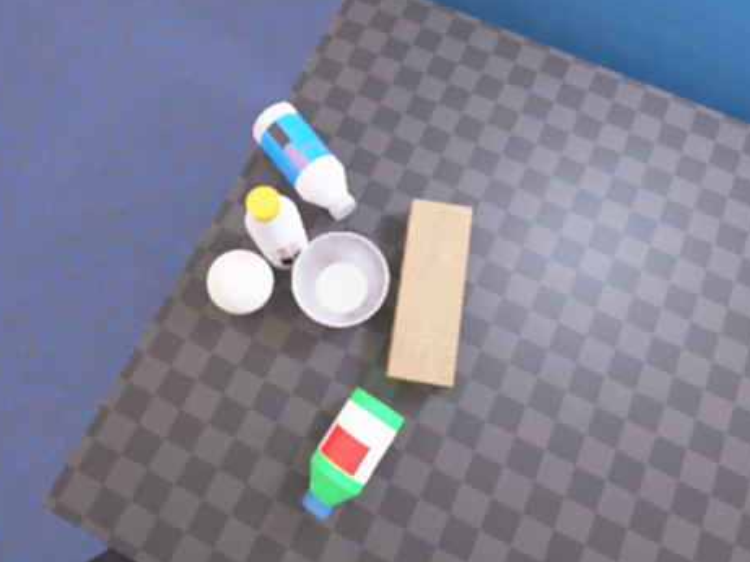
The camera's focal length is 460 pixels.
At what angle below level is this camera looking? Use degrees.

77

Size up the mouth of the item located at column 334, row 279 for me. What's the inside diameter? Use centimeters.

10.0

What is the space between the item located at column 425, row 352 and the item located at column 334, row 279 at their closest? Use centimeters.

1.7

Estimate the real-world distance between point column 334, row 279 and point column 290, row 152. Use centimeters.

15.5

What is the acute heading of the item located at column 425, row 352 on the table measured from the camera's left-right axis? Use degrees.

81

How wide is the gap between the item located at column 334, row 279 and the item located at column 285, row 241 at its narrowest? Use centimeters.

0.7

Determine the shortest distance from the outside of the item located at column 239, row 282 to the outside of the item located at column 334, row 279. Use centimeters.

2.7

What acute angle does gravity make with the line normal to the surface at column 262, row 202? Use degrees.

0

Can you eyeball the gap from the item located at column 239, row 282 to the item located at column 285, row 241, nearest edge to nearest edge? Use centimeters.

0.6

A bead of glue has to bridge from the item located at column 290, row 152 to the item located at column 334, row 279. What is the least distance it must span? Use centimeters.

2.8

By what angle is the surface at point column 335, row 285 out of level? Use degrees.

0

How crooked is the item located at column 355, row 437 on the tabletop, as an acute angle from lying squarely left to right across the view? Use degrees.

57

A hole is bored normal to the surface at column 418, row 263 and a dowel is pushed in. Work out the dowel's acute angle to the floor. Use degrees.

90

